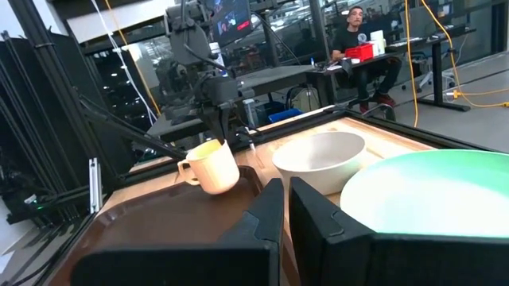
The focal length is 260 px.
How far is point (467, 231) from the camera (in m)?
0.30
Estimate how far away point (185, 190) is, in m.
0.60
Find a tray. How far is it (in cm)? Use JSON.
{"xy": [177, 214], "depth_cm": 50.6}
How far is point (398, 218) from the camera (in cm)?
34.8
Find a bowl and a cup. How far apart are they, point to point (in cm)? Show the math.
Bowl: at (319, 158), depth ≈ 54.9 cm
Cup: at (209, 160), depth ≈ 49.2 cm
Gap across the image ≈ 22.2 cm
Depth gap = 54.9 − 49.2 = 5.7 cm
Straight-line distance = √(gap across the image² + depth gap²) = √(22.2² + 5.7²) = 22.9 cm
